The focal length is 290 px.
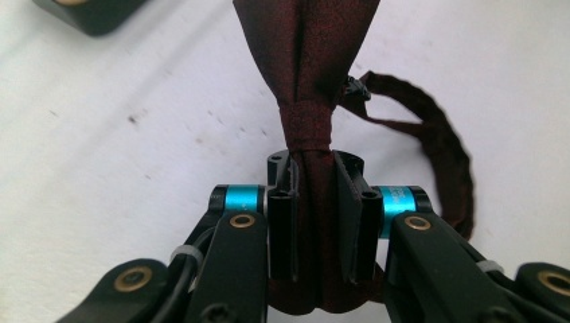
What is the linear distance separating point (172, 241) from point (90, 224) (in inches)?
2.02

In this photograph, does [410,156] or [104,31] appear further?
[104,31]

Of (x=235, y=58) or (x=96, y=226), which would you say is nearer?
(x=96, y=226)

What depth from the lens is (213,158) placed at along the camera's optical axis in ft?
0.584

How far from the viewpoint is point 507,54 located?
19.2 centimetres

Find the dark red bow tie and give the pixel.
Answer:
[305, 74]

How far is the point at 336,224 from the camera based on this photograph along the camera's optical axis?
0.284ft

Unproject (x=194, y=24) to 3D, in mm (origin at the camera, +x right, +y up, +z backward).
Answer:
(-68, 103, -219)

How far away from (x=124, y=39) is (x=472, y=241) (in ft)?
0.868

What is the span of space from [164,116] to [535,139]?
0.747 feet

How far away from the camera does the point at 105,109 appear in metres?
0.196

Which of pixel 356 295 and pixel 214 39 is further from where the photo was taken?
pixel 214 39

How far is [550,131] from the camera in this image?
0.561 ft

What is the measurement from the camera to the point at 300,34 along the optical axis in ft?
0.285

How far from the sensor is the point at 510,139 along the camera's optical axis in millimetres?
171

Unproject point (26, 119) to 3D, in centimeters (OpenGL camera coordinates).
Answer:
(-17.6, 2.9, -19.7)

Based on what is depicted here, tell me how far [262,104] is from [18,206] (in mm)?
160

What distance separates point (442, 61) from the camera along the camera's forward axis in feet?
0.634
